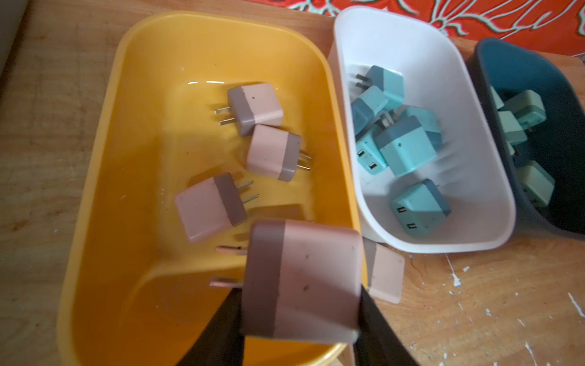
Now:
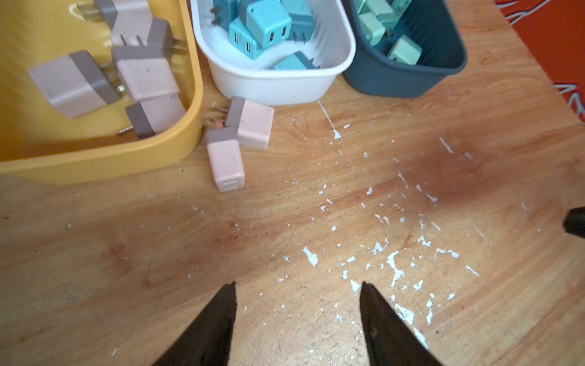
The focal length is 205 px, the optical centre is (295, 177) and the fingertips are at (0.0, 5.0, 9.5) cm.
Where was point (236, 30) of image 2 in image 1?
[366, 149]
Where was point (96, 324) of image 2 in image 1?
out of view
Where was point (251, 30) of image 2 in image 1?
[386, 157]
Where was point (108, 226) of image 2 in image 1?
out of view
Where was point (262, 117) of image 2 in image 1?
[394, 271]
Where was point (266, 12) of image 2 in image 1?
[413, 147]
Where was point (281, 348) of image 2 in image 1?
out of view
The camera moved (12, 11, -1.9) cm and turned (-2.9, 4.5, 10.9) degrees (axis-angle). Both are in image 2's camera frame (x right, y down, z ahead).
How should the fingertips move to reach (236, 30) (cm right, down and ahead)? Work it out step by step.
In image 1: (366, 149)
Lens distortion: small
Without the rotation = (366, 149) rotated by (2.9, -4.5, -10.9) degrees = (342, 128)
Parallax in x = 342 − 236 = 106 px
Pixels from centre = 342 − 295 = 47 px
Depth = (focal length × move right − pixels from centre × move ahead) / parallax = (205 × 12 − 47 × (-1.9)) / 106 = (2460 − (-89.3)) / 106 = 2549.3 / 106 = 24.1 cm
Right of the camera ≈ -7.0 cm
Down from the camera ≈ -16.1 cm
Offset = (right, down, depth) − fingertips = (-7.0, -16.1, 24.1) − (0.0, 5.0, 9.5) = (-7.0, -21.1, 14.6) cm
Between the fingers? no
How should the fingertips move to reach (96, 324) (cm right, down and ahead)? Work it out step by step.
In image 1: out of view, so can't triangulate
Estimated depth ≈ 15.3 cm
Right of the camera ≈ -14.9 cm
Down from the camera ≈ 10.3 cm
Offset = (right, down, depth) − fingertips = (-14.9, 10.3, 15.3) − (0.0, 5.0, 9.5) = (-14.9, 5.3, 5.8) cm
Between the fingers? no
